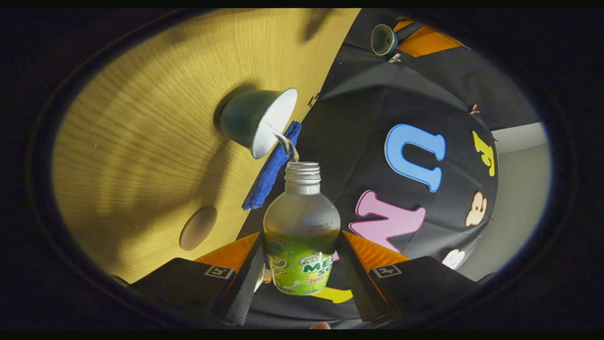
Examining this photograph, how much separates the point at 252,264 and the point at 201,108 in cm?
13.7

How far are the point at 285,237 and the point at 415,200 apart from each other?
22.08 inches

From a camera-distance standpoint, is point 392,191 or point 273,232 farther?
point 392,191

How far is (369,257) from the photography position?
85 millimetres

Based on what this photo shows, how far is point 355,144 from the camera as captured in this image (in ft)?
1.729

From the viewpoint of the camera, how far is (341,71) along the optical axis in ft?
1.756

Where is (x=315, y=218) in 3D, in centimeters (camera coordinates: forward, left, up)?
(10.9, -1.0, -3.9)

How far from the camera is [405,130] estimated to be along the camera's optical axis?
1.584 feet

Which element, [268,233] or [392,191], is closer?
[268,233]

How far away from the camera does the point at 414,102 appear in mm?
486

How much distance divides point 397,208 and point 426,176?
190 mm

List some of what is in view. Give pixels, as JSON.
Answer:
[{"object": "teacup", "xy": [258, 120]}, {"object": "round brown coaster", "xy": [198, 226]}, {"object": "water bottle", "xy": [302, 226]}]

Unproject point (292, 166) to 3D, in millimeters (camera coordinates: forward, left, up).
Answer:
(119, 7, 3)

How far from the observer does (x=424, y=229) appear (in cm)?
43.7

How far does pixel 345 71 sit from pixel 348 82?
0.065 metres

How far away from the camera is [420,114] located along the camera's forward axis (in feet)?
1.591

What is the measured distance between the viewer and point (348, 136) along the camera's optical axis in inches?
21.14

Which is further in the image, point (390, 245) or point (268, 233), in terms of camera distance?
point (390, 245)
